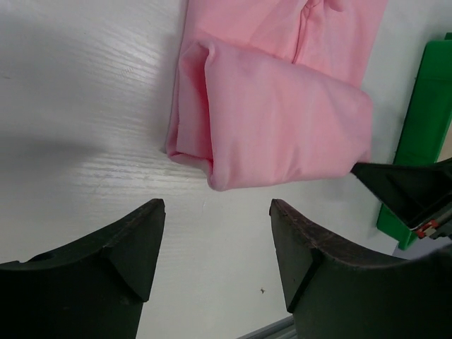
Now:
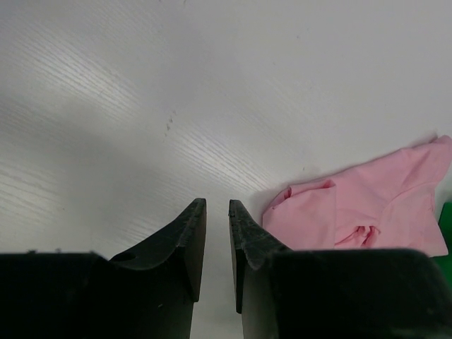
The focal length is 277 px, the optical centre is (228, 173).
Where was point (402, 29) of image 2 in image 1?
out of view
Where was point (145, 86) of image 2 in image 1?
out of view
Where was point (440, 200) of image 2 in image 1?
[422, 38]
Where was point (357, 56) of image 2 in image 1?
out of view
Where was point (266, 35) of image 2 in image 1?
out of view
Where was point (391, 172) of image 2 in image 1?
out of view
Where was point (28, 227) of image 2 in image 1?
out of view
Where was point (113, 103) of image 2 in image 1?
out of view
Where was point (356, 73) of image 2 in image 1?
out of view
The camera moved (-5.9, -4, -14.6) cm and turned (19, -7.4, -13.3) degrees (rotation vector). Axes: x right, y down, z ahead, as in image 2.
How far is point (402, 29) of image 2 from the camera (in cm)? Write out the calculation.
Same point in image 1: out of view, so can't triangulate
Estimated depth ≈ 38.0 cm
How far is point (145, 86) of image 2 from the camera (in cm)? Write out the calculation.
Same point in image 1: out of view, so can't triangulate
Estimated depth ≈ 25.0 cm
